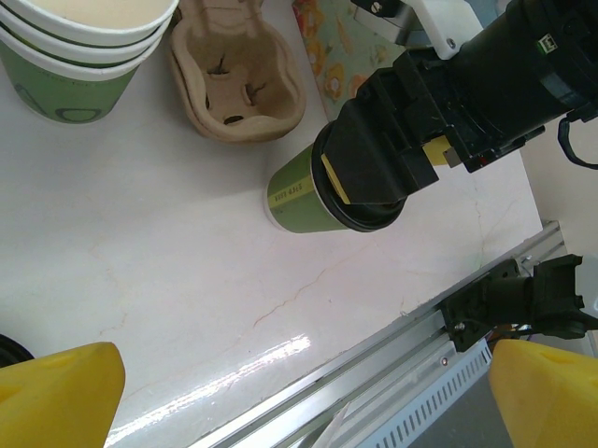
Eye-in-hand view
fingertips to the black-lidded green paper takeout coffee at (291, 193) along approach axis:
0.20 m
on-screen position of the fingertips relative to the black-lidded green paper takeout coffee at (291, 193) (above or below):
below
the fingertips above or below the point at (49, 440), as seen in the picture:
above
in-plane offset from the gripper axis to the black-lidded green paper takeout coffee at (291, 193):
left by 0.01 m / down by 0.03 m
